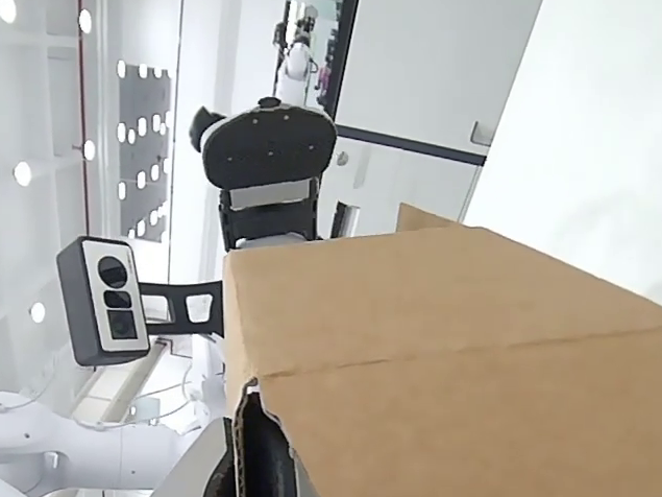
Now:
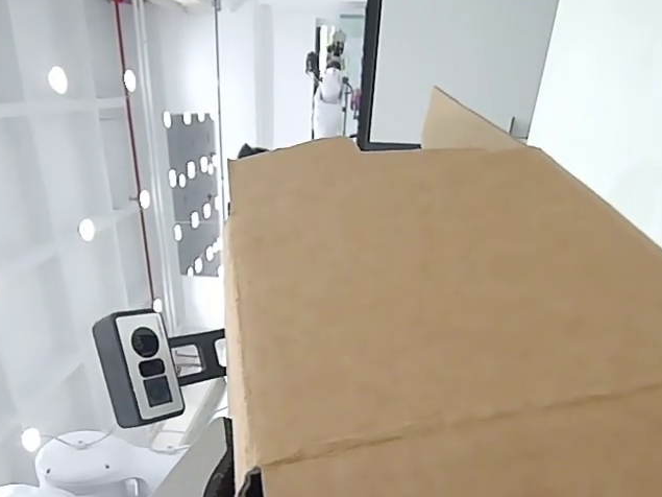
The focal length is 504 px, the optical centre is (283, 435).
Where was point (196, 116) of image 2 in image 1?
[153, 71]
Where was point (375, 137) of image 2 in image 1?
[340, 119]
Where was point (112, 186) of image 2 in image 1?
[54, 131]
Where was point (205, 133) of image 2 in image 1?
[161, 90]
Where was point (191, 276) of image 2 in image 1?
[133, 238]
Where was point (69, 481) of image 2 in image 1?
out of view
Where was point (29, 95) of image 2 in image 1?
out of view
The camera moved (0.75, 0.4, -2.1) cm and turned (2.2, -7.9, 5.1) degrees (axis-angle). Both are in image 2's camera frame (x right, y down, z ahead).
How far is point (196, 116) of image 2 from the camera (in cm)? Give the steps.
In image 1: (153, 71)
Lens distortion: too large to triangulate
Depth by eye ≈ 680.3 cm
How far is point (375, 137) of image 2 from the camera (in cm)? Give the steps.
In image 1: (340, 119)
Lens distortion: too large to triangulate
Depth by eye ≈ 83.7 cm
